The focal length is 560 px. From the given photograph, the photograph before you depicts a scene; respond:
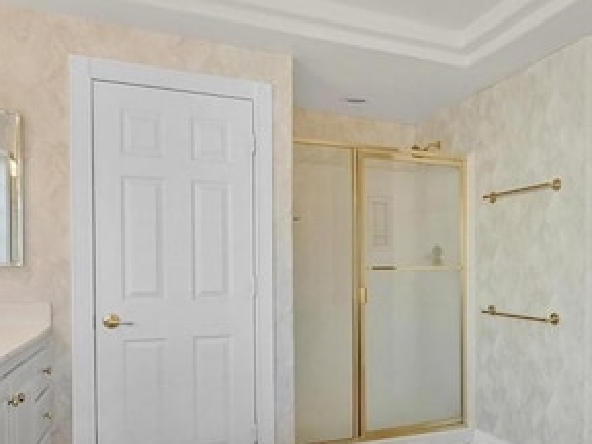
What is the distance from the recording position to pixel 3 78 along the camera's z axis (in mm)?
2829

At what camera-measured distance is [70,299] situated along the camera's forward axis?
2.76 m

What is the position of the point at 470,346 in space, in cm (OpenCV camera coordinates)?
(118, 85, 361)

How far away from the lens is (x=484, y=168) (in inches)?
139

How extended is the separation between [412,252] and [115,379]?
1935 millimetres

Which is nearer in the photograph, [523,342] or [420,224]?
[523,342]

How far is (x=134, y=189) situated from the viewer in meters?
2.89

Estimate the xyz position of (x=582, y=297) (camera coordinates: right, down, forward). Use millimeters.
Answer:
(1424, 369, 2549)

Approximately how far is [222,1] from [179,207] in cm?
95

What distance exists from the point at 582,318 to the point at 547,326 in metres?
0.32

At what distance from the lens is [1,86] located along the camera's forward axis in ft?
9.25

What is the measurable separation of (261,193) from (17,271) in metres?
1.09

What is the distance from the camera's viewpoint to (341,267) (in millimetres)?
3652

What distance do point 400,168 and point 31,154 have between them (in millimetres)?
2053

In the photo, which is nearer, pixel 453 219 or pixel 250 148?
pixel 250 148

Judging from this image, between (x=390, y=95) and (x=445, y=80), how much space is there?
17.7 inches

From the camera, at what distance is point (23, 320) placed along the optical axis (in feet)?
8.89

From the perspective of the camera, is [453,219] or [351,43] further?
[453,219]

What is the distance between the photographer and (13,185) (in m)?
2.76

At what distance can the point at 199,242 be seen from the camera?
9.60 ft

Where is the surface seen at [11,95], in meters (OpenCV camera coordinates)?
(-1.15, -0.51, 2.82)
